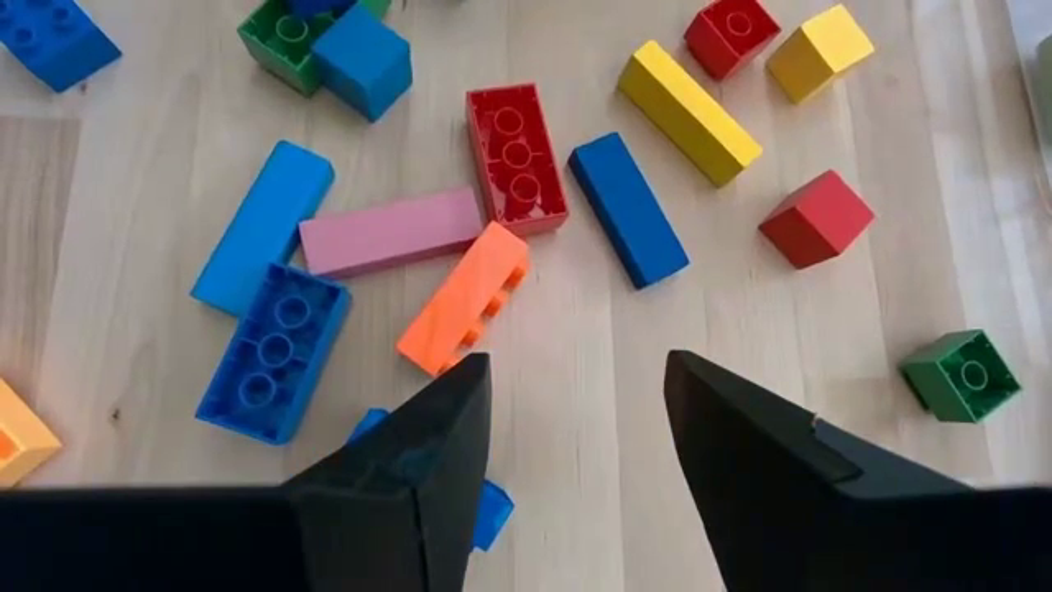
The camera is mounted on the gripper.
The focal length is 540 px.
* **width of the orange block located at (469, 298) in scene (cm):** 2.1
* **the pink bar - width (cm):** 2.5
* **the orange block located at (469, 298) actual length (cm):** 6.3
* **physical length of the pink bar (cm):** 7.4
